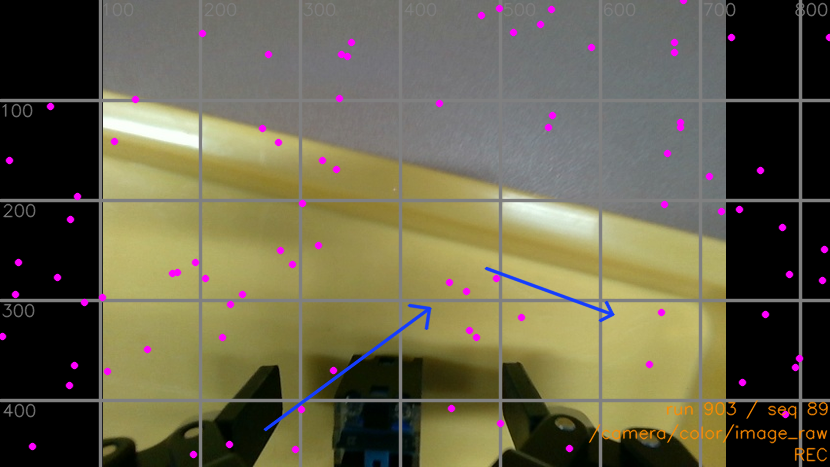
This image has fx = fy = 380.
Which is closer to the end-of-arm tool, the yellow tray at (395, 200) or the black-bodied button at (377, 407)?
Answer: The black-bodied button
